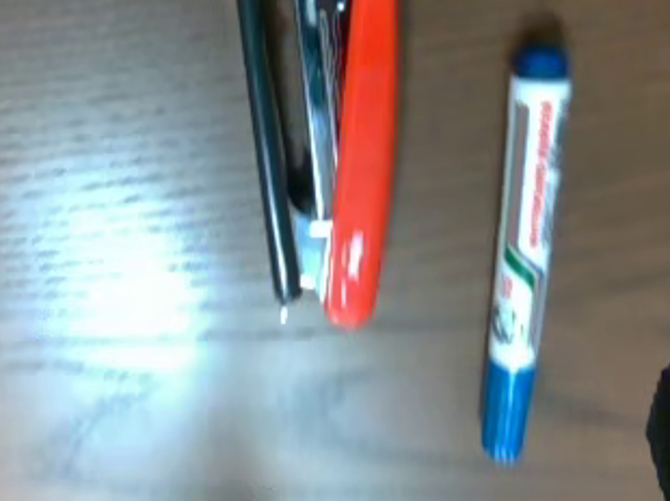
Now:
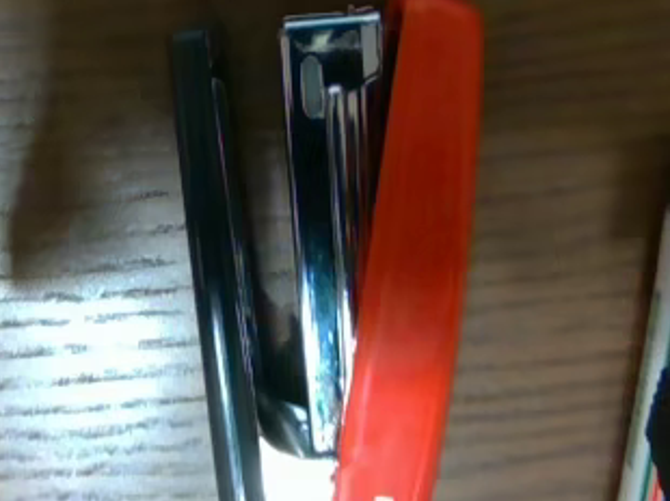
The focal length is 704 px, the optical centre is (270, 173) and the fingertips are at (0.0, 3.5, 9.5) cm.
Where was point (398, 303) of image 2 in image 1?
[359, 128]
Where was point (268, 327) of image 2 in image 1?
[291, 156]
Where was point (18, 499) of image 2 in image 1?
[144, 272]
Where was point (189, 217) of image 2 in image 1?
[249, 93]
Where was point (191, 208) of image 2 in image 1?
[250, 90]
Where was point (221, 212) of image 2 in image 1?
[266, 92]
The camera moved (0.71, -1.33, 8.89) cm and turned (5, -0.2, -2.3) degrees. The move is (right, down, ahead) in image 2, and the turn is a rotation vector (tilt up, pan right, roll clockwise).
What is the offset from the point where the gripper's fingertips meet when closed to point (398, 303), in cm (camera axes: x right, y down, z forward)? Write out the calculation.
Match in image 1: (359, 128)
Lens distortion: small
With the camera's turn undone = (359, 128) rotated by (-5, 0.2, 2.3) degrees = (362, 193)
Disparity in y = 193 - 303 = -110 px
Pixels from centre = 193 - 173 = 20 px
Depth = (focal length * move down - pixels from centre * move ahead) / disparity = (704 * (-1.33) - 20 * 8.89) / (-110) = (-936.32 - 177.8) / (-110) = -1114.12 / (-110) = 10.1 cm
Right of the camera = (x - centre x) * depth / focal length = (398 - 270) * 10.1 / 704 = 1.8 cm
Down from the camera = (y - centre y) * depth / focal length = (303 - 173) * 10.1 / 704 = 1.9 cm
Offset = (right, down, depth) - fingertips = (1.8, 1.9, 10.1) - (0.0, 3.5, 9.5) = (1.8, -1.6, 0.6) cm
Would the fingertips close on that exact spot? maybe
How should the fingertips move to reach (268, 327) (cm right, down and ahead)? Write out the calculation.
Match in image 1: (291, 156)
Lens distortion: small
With the camera's turn undone = (291, 156) rotated by (-5, 0.2, 2.3) degrees = (293, 218)
Disparity in y = 218 - 327 = -109 px
Pixels from centre = 218 - 173 = 45 px
Depth = (focal length * move down - pixels from centre * move ahead) / disparity = (704 * (-1.33) - 45 * 8.89) / (-109) = (-936.32 - 400.05) / (-109) = -1336.37 / (-109) = 12.3 cm
Right of the camera = (x - centre x) * depth / focal length = (268 - 270) * 12.3 / 704 = 0.0 cm
Down from the camera = (y - centre y) * depth / focal length = (327 - 173) * 12.3 / 704 = 2.7 cm
Offset = (right, down, depth) - fingertips = (0.0, 2.7, 12.3) - (0.0, 3.5, 9.5) = (0.0, -0.8, 2.8) cm
Would the fingertips close on that exact spot? no
